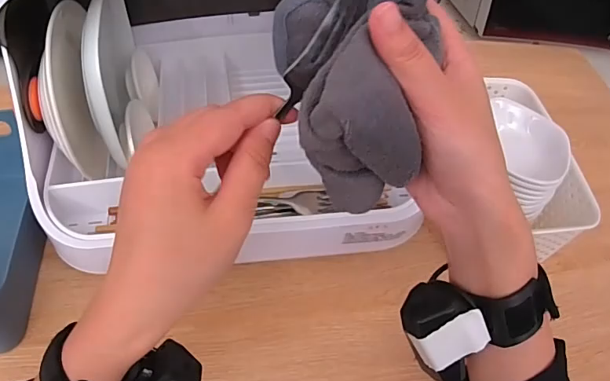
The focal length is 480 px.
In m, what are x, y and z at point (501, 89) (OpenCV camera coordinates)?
(0.227, -0.116, 0.511)

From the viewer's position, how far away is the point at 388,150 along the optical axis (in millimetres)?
213

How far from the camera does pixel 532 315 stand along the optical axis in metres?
0.255

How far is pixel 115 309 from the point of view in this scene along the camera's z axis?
211mm

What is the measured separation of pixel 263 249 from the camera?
1.384ft

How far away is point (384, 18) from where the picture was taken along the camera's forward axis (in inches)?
7.99

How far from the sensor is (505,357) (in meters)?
0.283

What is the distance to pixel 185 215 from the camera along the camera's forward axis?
21.0cm

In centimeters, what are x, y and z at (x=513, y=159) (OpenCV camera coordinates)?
(20.1, -3.3, 43.1)

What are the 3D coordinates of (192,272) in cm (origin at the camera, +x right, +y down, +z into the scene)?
(-5.1, 3.7, 21.5)

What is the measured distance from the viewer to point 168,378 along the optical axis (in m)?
0.254

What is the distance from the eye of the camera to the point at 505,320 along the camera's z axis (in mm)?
254
